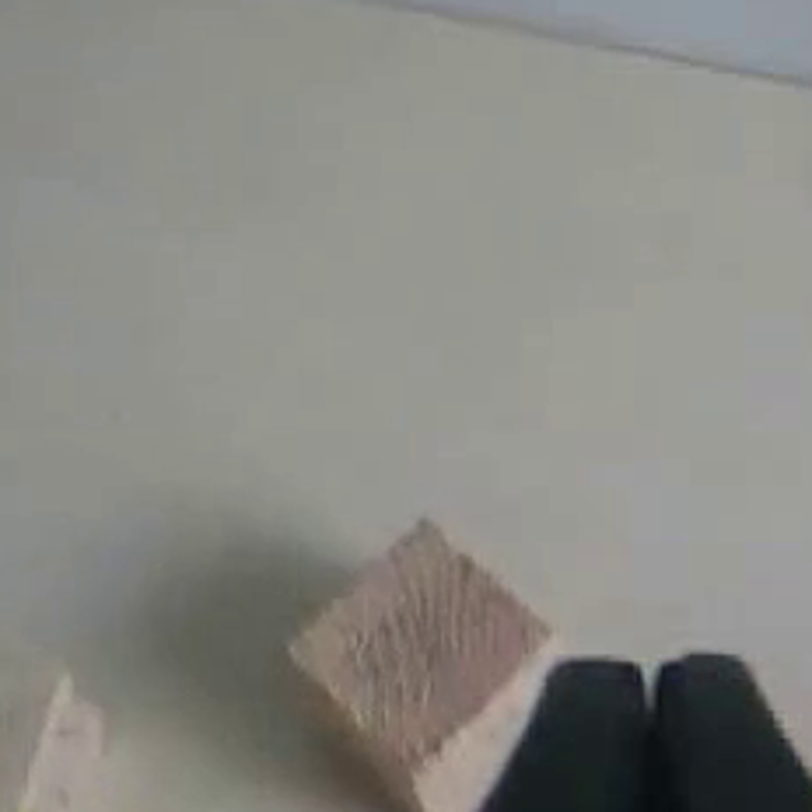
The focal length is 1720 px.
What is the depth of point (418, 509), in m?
0.507
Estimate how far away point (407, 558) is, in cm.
44.2
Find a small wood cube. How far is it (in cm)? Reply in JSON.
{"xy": [428, 663], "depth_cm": 42.4}
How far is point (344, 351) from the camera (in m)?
0.544
